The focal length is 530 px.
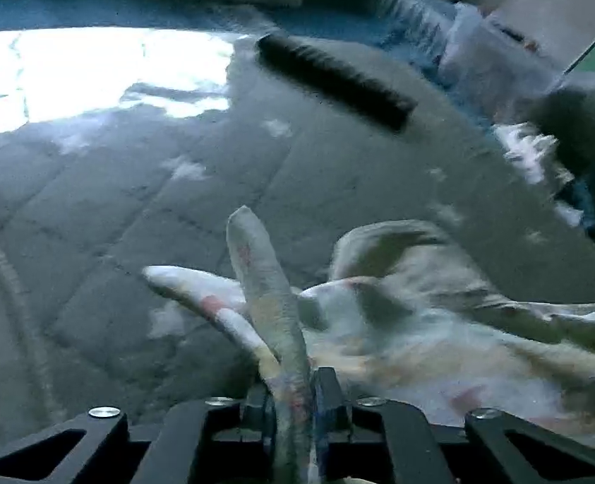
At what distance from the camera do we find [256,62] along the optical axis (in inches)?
19.10

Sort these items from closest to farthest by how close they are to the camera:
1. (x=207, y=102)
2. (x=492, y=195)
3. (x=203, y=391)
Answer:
(x=203, y=391) → (x=207, y=102) → (x=492, y=195)

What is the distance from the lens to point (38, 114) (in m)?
0.322

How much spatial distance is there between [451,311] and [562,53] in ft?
5.127

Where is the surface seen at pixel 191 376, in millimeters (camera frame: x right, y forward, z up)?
(-45, 217, -58)

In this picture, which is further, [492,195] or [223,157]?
[492,195]

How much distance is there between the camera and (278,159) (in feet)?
1.215

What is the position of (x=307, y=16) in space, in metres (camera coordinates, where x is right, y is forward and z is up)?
(0.034, 1.690, 0.773)

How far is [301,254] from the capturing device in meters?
0.304

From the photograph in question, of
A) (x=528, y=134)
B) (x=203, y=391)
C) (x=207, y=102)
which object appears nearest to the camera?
(x=203, y=391)

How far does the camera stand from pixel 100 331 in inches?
8.58

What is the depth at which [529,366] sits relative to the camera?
25.1 centimetres

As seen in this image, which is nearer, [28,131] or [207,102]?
[28,131]

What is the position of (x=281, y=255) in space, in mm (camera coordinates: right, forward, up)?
(-9, 297, -8)

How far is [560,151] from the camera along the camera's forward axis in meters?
1.443

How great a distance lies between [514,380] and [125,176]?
0.809ft

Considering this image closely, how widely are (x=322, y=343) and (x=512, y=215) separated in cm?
27.6

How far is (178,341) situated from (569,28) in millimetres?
1681

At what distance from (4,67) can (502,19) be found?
5.628 ft

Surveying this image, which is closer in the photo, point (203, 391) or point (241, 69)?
point (203, 391)

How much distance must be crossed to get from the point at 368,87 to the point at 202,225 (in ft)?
0.851

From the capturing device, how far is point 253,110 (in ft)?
1.353

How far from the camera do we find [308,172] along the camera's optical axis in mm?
371
